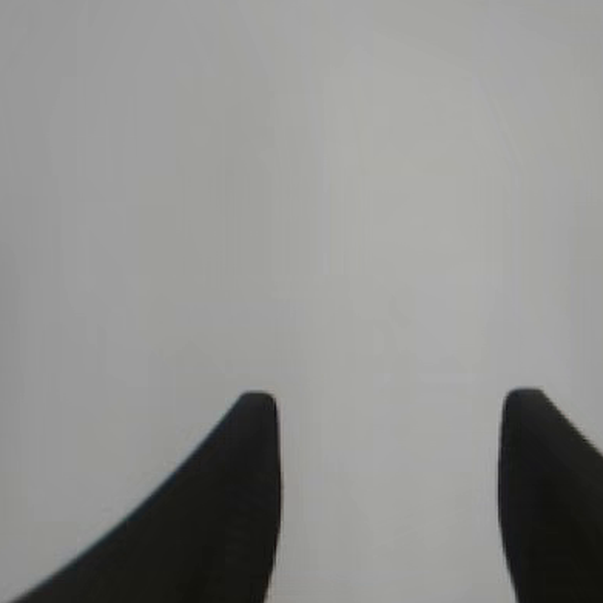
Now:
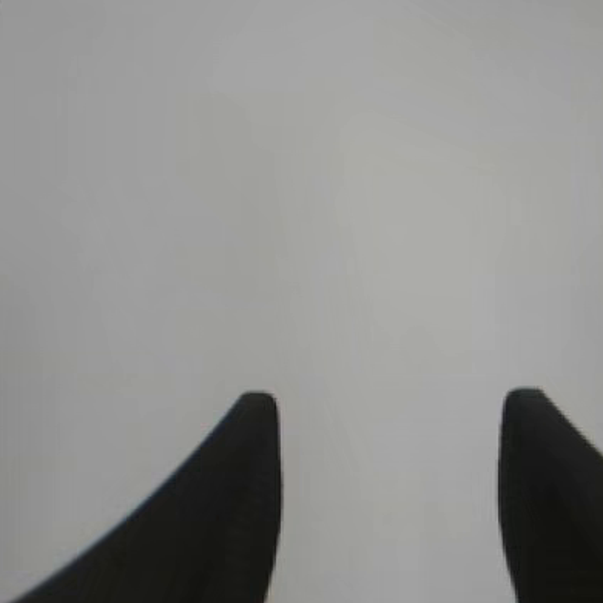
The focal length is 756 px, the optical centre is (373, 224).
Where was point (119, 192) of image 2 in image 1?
[92, 139]
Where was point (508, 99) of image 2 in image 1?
[501, 32]
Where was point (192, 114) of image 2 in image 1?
[165, 53]
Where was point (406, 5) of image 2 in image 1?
out of view
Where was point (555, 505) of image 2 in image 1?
on the gripper
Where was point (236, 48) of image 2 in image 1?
out of view
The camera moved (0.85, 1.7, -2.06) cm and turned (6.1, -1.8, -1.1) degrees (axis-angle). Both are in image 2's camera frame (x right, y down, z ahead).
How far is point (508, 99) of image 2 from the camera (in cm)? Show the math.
Same point in image 1: (501, 32)
Lens distortion: small
Corrected for the turn = (501, 32) rotated by (-6.1, 1.8, 1.1) degrees = (526, 118)
Disparity in y = 118 - 99 = 19 px
Pixels from centre = 118 - 224 = -106 px
Depth = (focal length · move down - pixels from centre · move ahead) / disparity = (756 · 1.7 - (-106) · (-2.06)) / 19 = (1285.2 - 218.36) / 19 = 1066.84 / 19 = 56.1 cm
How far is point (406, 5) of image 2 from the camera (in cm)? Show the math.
Same point in image 1: out of view, so can't triangulate
Depth by eye ≈ 65.9 cm
